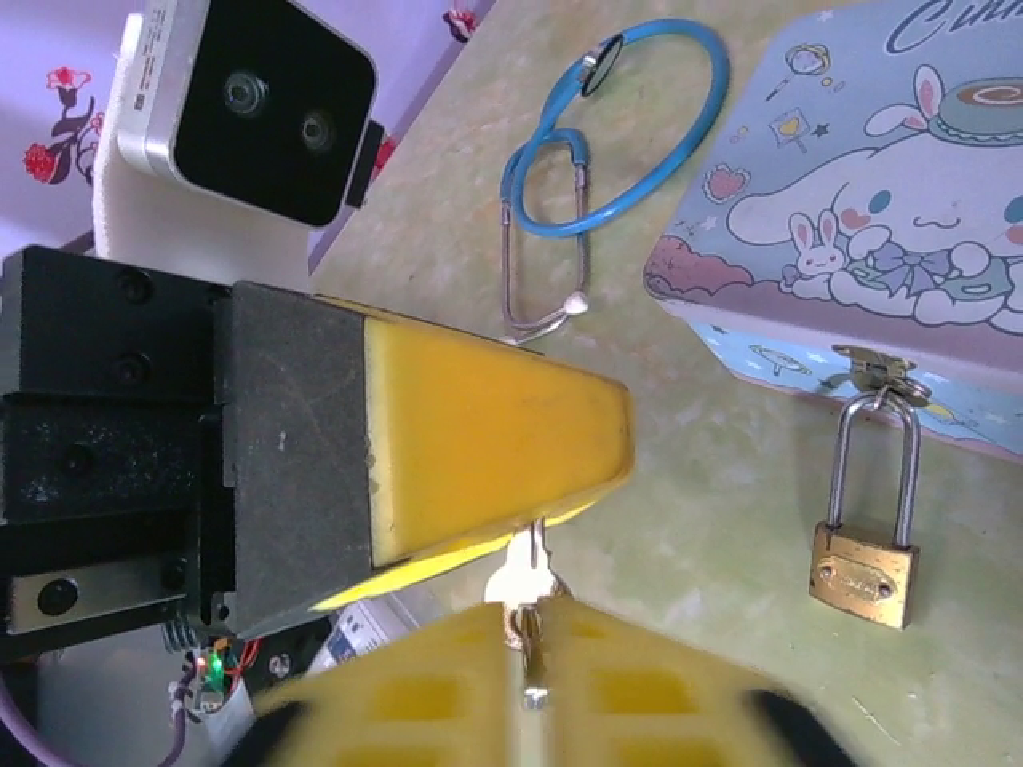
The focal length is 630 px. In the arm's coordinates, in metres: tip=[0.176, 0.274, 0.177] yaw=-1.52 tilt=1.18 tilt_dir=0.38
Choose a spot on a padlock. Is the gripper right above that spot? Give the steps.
Padlock: at (865, 569)
Spot straight below the gripper: (848, 733)
Gap right in the image ≈ 0.024 m
Gap up in the image ≈ 0.042 m
Image right, in the arm's axes = (cos(yaw), sin(yaw)) = (cos(-1.52), sin(-1.52)) = (0.051, -0.999)
Image up, in the arm's axes = (-sin(yaw), cos(yaw)) = (0.999, 0.051)
Move = gap right × image right + gap up × image up = 0.024 × (0.051, -0.999) + 0.042 × (0.999, 0.051) = (0.043, -0.022) m
New position = tip + move = (0.176, 0.274) + (0.043, -0.022) = (0.219, 0.252) m
Distance to move = √(0.043² + (-0.022)²) = 0.048 m
Lined up (within 0.02 m)? 0.048 ≥ 0.02, so no
